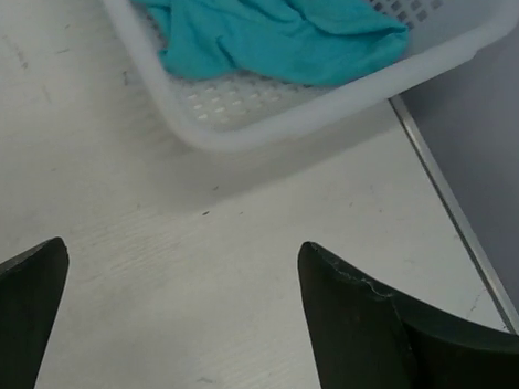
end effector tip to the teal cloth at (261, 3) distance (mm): 272
